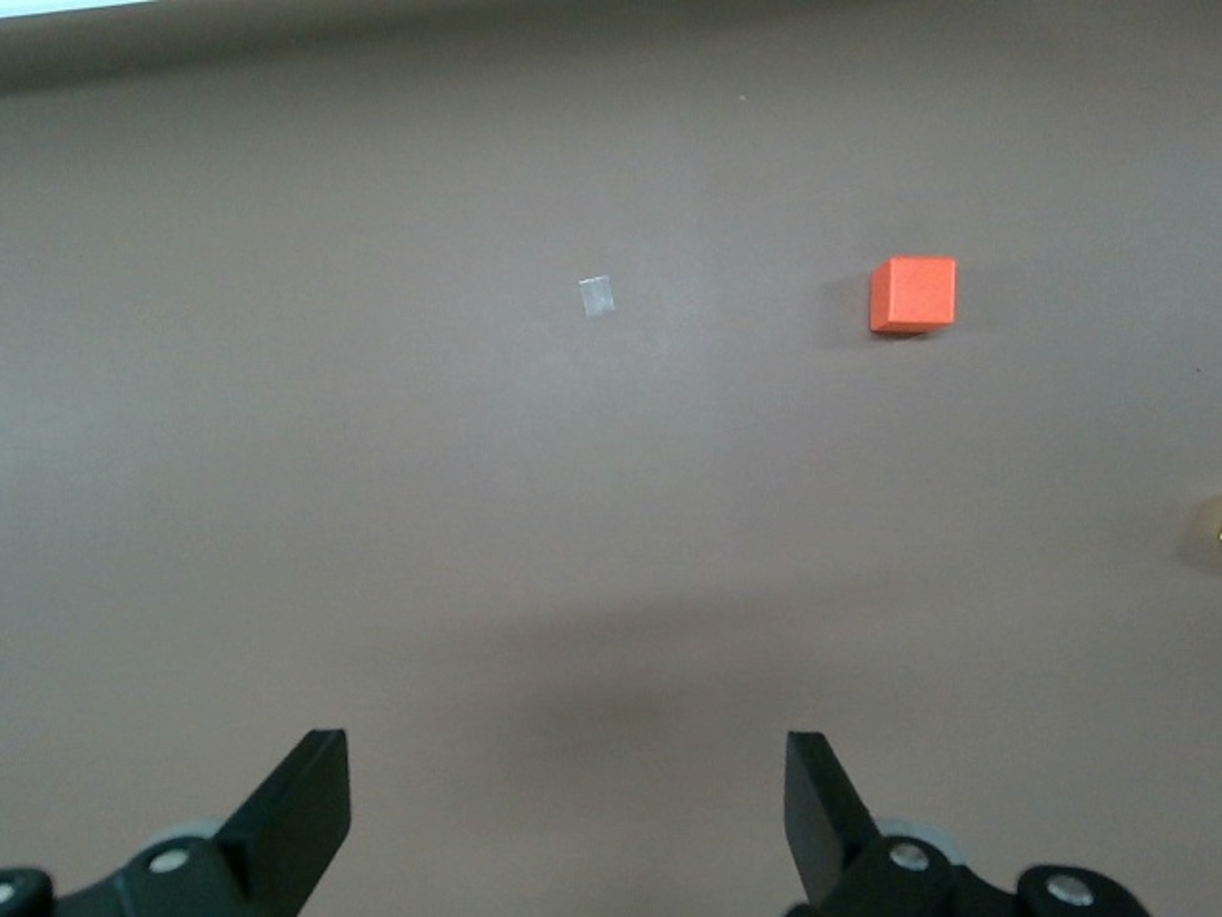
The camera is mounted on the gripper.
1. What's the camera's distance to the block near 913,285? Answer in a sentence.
Measured from the camera, the block near 913,285 is 55 cm away.
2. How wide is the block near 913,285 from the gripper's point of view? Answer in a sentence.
To fit around the block near 913,285, the fingers should spread 6 cm.
